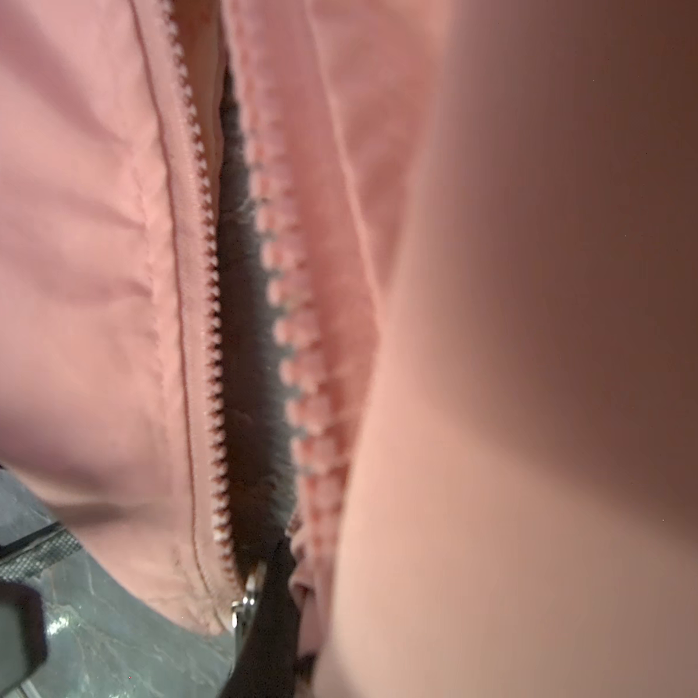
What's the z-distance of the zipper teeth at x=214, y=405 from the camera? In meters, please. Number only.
0.090
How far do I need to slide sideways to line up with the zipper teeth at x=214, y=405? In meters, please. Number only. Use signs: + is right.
-0.018
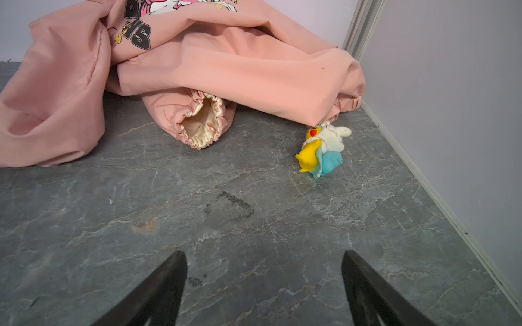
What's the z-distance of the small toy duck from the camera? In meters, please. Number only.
0.193
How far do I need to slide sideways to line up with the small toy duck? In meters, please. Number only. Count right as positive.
+0.061
